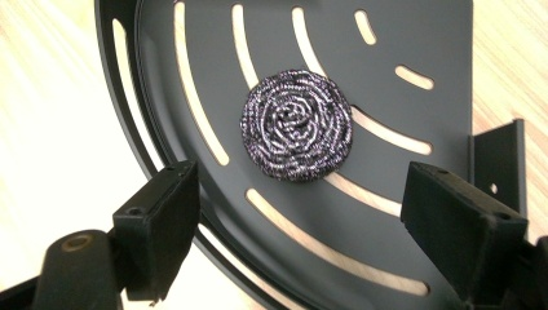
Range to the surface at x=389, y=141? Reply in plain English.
The depth of the surface at x=389, y=141 is 17.1cm.

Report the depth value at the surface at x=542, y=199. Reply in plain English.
Along the camera's viewing axis, the surface at x=542, y=199 is 16.2cm out.

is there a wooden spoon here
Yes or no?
No

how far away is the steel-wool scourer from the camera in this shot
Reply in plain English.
The camera is separated from the steel-wool scourer by 13.6cm.

